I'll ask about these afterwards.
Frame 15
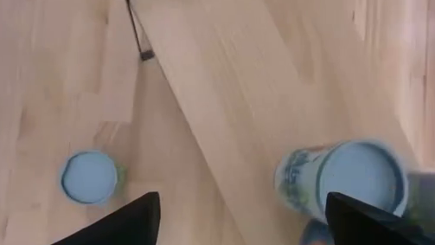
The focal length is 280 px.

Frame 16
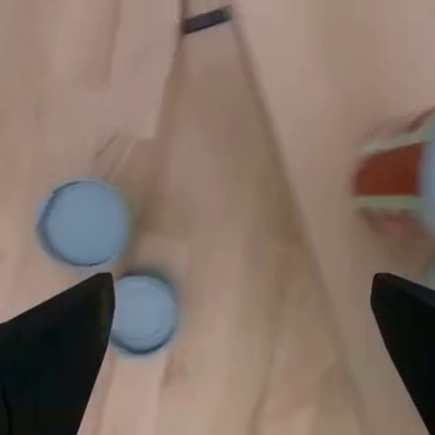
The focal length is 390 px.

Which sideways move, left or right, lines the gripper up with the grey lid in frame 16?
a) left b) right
a
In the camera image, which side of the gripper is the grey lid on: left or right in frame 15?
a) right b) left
b
